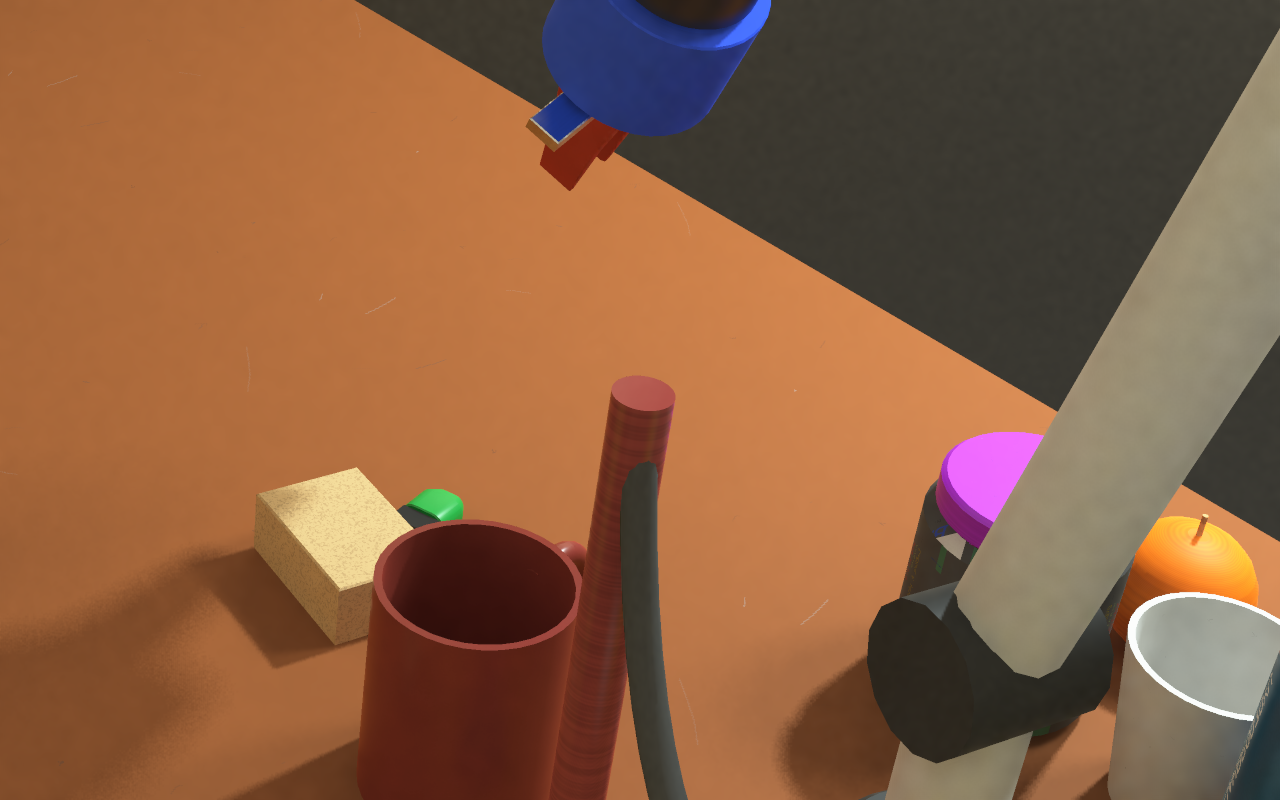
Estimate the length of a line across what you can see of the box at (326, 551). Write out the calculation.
Actual size ≈ 5.4 cm
Edges: (286, 585), (387, 502)
Size in pixels = √((387 - 286)² + (585 - 502)²) = 131 px
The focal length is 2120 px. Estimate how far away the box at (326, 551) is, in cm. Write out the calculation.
Depth = focal length × actual size / size in pixels = 2120 × 5.4 / 131 = 87.4 cm
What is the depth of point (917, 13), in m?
3.909
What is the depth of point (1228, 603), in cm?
83.8
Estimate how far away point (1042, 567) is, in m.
0.646
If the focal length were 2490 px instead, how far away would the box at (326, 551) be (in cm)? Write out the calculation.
Depth = focal length × actual size / size in pixels = 2490 × 5.4 / 131 = 102.6 cm
